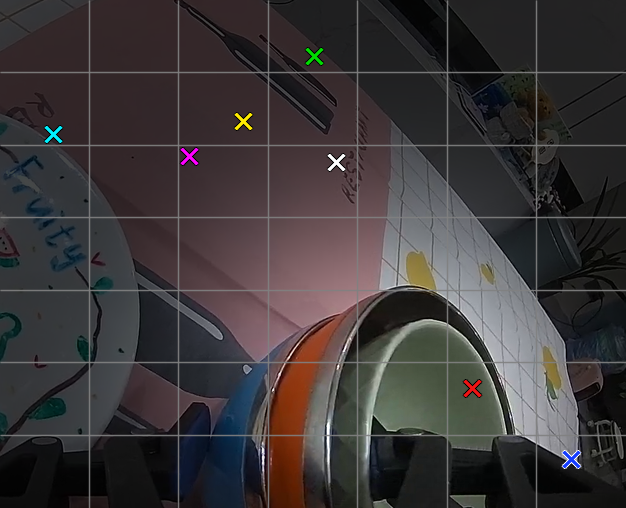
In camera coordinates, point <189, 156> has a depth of 250 mm.
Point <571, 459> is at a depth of 531 mm.
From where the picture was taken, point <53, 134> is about 188 mm away.
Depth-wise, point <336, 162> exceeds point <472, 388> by 198 mm.
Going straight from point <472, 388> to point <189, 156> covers 192 mm.
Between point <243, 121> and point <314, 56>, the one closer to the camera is point <243, 121>.
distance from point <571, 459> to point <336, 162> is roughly 533 mm
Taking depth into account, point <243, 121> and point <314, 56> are 201 mm apart.
